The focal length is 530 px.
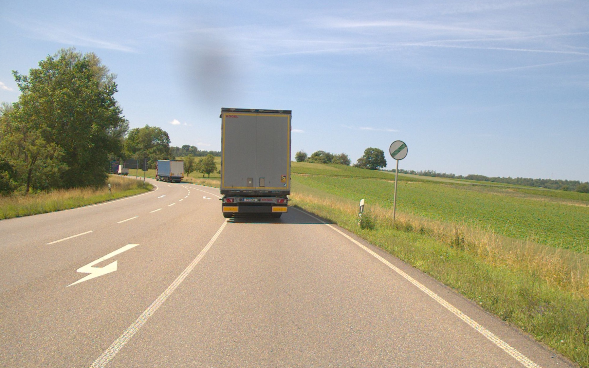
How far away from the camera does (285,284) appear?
7.97 meters

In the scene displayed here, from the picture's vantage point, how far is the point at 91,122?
5430 centimetres

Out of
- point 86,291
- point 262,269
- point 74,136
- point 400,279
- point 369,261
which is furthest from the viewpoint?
point 74,136

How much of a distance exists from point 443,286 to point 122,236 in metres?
9.35

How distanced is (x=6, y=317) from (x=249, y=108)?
13.4 m

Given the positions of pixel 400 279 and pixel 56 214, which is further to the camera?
pixel 56 214

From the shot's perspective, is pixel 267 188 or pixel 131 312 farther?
pixel 267 188

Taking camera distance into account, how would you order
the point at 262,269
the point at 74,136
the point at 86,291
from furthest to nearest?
the point at 74,136 → the point at 262,269 → the point at 86,291

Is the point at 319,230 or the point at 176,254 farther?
the point at 319,230

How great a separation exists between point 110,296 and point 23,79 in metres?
52.5

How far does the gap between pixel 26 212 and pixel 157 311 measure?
17.3 m

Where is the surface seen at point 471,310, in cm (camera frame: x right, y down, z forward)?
(217, 148, 644)

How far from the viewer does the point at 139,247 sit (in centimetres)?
1202

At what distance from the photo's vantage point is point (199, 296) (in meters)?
6.97

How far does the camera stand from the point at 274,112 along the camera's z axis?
1873cm

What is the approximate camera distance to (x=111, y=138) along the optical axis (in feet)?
193

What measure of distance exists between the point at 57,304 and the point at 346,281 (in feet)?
13.5

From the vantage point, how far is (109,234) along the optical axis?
572 inches

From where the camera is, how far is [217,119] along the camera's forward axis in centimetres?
1844

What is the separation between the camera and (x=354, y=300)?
6.99 m

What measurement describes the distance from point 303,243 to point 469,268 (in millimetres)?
4802

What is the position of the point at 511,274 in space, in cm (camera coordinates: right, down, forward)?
(374, 149, 904)

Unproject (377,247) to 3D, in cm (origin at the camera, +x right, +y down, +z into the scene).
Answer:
(197, 145, 1262)
